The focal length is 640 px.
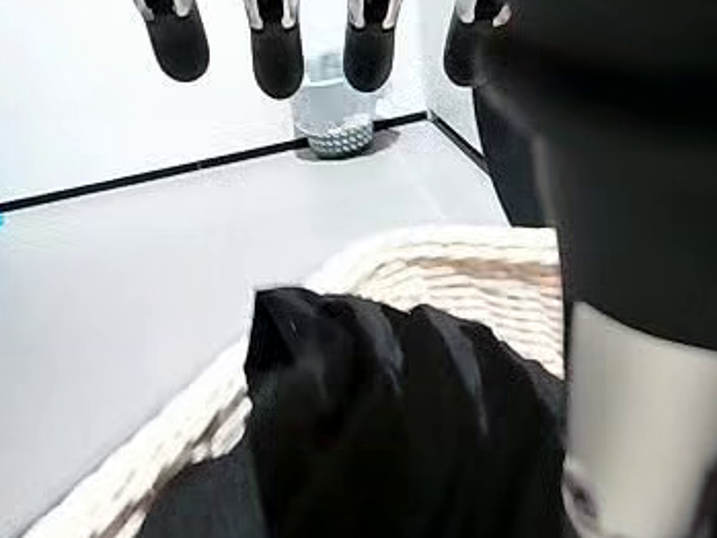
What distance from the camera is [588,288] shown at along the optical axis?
68 mm

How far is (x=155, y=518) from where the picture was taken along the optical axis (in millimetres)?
153

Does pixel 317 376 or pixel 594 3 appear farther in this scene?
pixel 317 376

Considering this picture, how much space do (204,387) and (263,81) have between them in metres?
0.12

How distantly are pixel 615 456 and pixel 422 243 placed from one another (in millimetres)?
246

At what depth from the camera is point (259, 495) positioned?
0.15 m

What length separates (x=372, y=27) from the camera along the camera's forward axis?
170mm

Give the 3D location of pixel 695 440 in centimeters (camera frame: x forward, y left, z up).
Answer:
(7.0, -3.4, -1.7)

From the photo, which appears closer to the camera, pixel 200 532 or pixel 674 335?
pixel 674 335

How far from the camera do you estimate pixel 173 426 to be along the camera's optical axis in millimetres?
221

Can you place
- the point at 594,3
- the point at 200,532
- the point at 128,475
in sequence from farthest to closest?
the point at 128,475 > the point at 200,532 > the point at 594,3

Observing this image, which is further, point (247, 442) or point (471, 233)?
point (471, 233)

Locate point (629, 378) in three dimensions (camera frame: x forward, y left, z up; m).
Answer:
(0.069, -0.027, -0.011)

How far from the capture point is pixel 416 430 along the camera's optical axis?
15.6 cm

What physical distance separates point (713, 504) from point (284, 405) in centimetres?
10.4

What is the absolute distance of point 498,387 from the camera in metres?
0.17

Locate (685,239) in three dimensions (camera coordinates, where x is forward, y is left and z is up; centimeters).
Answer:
(5.8, -2.7, 0.3)

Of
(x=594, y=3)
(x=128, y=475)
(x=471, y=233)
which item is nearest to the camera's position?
(x=594, y=3)

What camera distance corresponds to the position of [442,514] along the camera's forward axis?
5.55 inches

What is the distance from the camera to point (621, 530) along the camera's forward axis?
0.08 m

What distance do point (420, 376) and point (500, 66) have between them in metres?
0.12

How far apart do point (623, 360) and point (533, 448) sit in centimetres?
8.8
